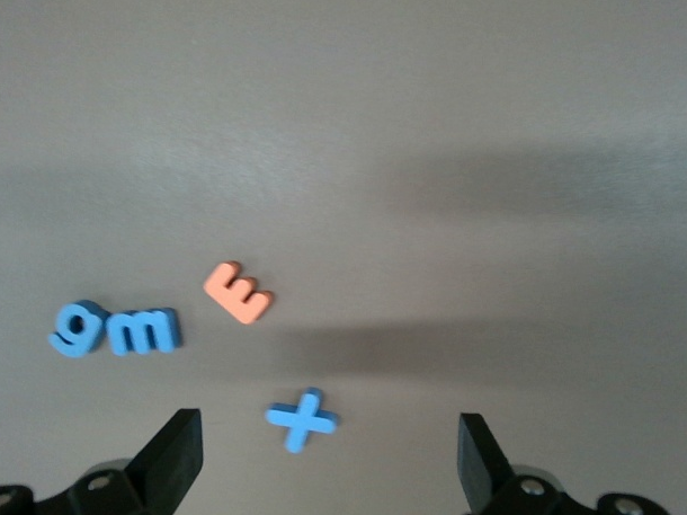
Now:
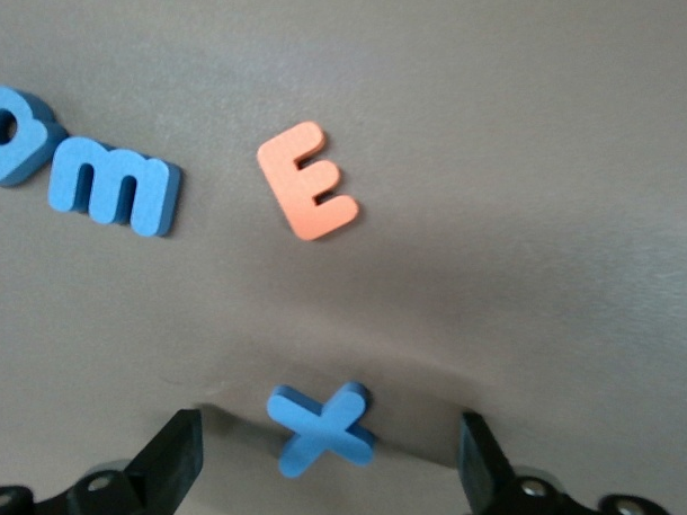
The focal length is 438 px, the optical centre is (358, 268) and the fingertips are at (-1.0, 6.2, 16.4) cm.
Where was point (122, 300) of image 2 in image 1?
[170, 388]
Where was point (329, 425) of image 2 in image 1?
[305, 416]
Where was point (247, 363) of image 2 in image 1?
[249, 398]
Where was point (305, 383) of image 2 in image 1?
[285, 398]
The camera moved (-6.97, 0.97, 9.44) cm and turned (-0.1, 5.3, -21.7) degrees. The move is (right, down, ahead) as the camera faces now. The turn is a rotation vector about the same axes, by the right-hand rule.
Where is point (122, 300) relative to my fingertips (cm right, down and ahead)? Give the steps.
Match in image 1: (170, 388)
Lens distortion: small
With the camera's turn undone = (170, 388) rotated by (0.1, -5.3, 21.7) degrees = (88, 303)
Parallax in x = 88 - 122 = -34 px
Pixels from centre = 88 - 358 = -270 px
Depth = (focal length * move right - pixels from centre * move ahead) / parallax = (438 * (-6.97) - (-270) * 9.44) / (-34) = (-3052.86 - (-2548.8)) / (-34) = -504.06 / (-34) = 14.8 cm
Right of the camera = (x - centre x) * depth / focal length = (122 - 358) * 14.8 / 438 = -8.0 cm
Down from the camera = (y - centre y) * depth / focal length = (300 - 268) * 14.8 / 438 = 1.1 cm
Offset = (right, down, depth) - fingertips = (-8.0, 1.1, 14.8) - (-1.0, 6.2, 16.4) = (-7.0, -5.1, -1.6) cm
Between the fingers? no
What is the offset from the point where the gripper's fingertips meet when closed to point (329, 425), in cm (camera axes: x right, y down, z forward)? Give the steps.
Match in image 1: (305, 416)
Lens distortion: small
With the camera's turn undone = (305, 416) rotated by (0.1, -5.3, 21.7) degrees = (212, 380)
Parallax in x = 212 - 329 = -117 px
Pixels from centre = 212 - 358 = -146 px
Depth = (focal length * move right - pixels from centre * move ahead) / parallax = (438 * (-6.97) - (-146) * 9.44) / (-117) = (-3052.86 - (-1378.24)) / (-117) = -1674.62 / (-117) = 14.3 cm
Right of the camera = (x - centre x) * depth / focal length = (329 - 358) * 14.3 / 438 = -0.9 cm
Down from the camera = (y - centre y) * depth / focal length = (425 - 268) * 14.3 / 438 = 5.1 cm
Offset = (right, down, depth) - fingertips = (-0.9, 5.1, 14.3) - (-1.0, 6.2, 16.4) = (0.1, -1.1, -2.1) cm
Between the fingers? maybe
